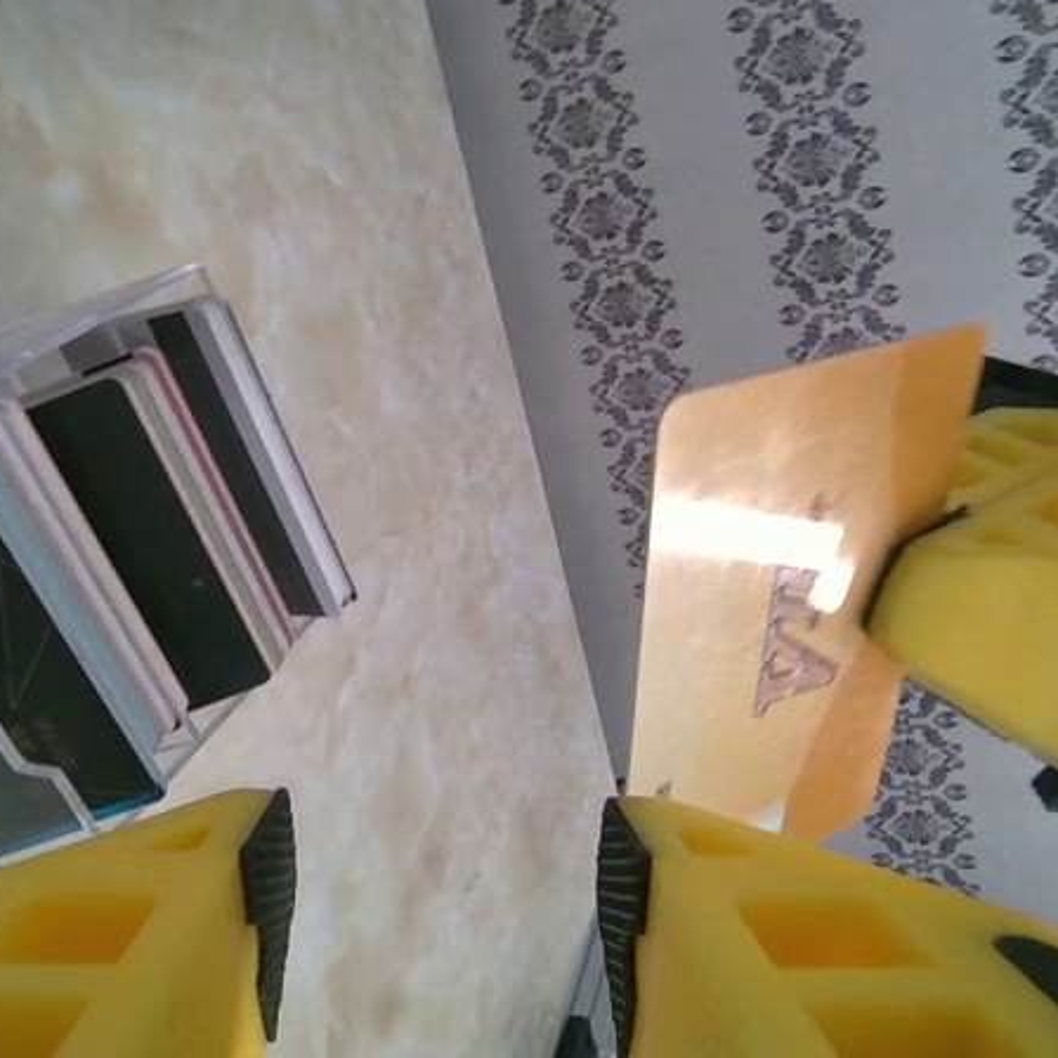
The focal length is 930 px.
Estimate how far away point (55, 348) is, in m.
0.203
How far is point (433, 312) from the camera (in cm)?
52.0
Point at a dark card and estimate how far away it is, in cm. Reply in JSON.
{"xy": [90, 426], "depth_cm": 20.1}
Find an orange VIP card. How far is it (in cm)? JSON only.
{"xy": [794, 473], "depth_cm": 10.8}
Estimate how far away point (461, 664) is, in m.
0.492
